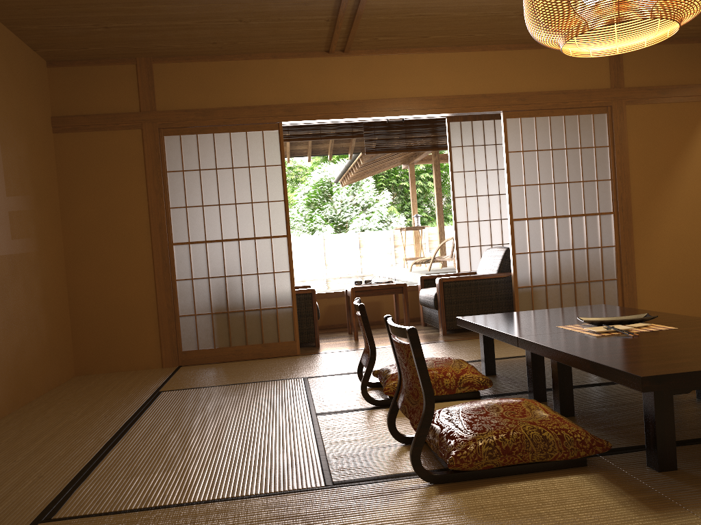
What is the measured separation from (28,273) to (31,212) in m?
0.45

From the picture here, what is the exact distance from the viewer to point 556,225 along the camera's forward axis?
5.32 meters

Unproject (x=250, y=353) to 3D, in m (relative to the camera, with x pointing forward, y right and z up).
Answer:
(5.03, -0.83, -0.66)

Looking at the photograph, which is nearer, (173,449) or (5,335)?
(173,449)

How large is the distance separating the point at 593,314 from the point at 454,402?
3.33ft

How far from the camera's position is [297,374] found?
4216 millimetres

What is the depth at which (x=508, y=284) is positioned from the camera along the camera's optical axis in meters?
5.62

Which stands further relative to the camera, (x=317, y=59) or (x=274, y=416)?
(x=317, y=59)

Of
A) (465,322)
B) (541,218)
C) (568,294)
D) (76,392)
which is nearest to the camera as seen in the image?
(465,322)

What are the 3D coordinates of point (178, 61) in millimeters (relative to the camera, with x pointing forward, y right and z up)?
(4883, -1385, 1720)

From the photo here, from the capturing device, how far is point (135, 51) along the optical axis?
470cm

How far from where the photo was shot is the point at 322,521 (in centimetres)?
185

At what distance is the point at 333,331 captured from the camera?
6438mm

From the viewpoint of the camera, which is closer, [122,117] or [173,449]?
[173,449]

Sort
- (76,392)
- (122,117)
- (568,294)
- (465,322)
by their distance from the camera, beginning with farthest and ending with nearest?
1. (568,294)
2. (122,117)
3. (76,392)
4. (465,322)

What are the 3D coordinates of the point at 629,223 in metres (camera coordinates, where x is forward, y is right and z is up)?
(5.37, 2.47, 0.45)

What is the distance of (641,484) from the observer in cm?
195

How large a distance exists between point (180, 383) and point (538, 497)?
2897 millimetres

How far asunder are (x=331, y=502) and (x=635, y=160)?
181 inches

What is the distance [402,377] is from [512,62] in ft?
12.2

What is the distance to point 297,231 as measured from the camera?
1750 centimetres

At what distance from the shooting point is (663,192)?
541cm

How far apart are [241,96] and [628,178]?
11.2ft
